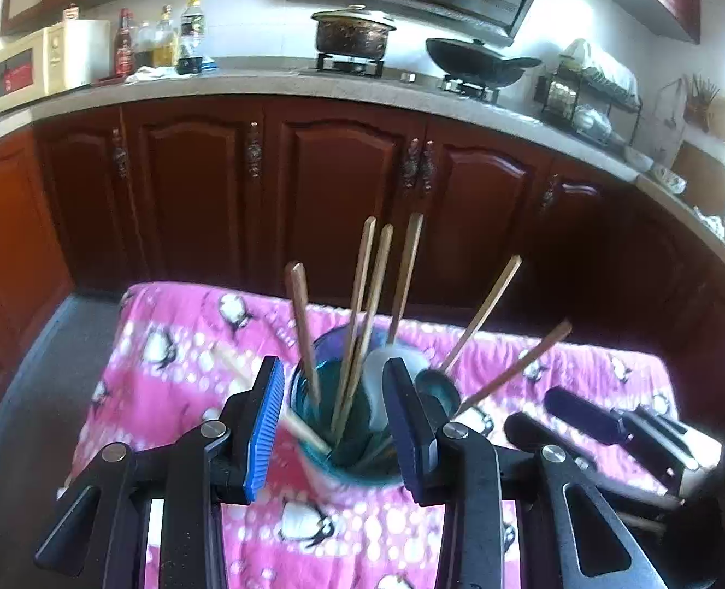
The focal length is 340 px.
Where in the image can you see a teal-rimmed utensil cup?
(336, 469)

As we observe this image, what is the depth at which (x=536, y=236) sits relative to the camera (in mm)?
971

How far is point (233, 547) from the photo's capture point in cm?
22.0

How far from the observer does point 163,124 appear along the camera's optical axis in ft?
2.201

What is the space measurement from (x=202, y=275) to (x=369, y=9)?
1159 mm

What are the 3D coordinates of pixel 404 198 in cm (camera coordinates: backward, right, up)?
(-87.7, 11.4, 25.6)

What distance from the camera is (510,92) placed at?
45.97 inches

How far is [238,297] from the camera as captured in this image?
0.391 meters

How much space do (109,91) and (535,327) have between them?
165.3 cm

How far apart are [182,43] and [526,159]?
108.3 centimetres

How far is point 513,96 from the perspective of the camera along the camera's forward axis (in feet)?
3.868

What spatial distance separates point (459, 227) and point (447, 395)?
0.802 meters

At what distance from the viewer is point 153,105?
632mm

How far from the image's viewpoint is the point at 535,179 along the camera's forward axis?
2.789 ft

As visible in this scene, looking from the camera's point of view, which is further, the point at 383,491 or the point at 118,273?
the point at 118,273

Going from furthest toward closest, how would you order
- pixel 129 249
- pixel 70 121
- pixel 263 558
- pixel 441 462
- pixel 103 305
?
pixel 103 305 → pixel 129 249 → pixel 70 121 → pixel 263 558 → pixel 441 462

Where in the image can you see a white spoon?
(377, 379)

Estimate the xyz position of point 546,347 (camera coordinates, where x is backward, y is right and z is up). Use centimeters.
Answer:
(-19.9, 12.3, -3.5)

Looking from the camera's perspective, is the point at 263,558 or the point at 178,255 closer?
the point at 263,558
